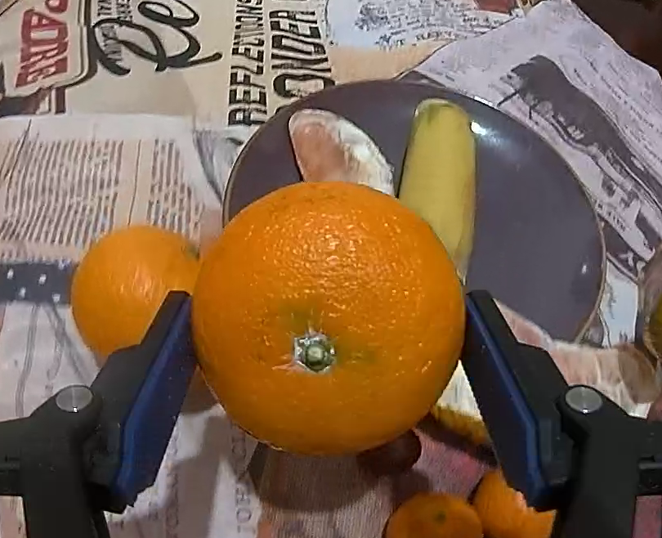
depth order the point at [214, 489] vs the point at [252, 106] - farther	The point at [252, 106].
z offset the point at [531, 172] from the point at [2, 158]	0.042 meters.
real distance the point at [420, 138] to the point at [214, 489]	0.187 meters.
